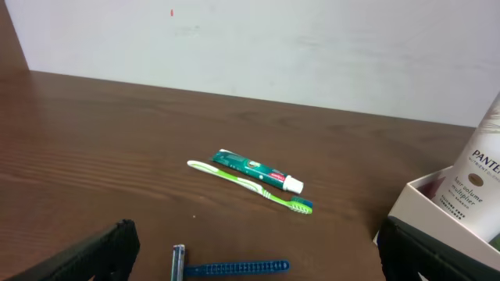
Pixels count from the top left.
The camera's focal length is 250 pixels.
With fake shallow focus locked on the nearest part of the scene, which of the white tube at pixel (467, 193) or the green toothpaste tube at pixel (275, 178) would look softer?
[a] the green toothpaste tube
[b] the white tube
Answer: [a] the green toothpaste tube
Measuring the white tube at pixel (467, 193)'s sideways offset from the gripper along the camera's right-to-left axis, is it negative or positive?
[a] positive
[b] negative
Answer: [b] negative
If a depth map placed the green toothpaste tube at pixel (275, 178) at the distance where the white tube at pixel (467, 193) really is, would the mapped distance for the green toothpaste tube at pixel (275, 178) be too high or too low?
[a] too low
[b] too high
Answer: [a] too low
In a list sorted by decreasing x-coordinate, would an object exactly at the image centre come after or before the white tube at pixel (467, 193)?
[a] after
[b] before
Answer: [a] after
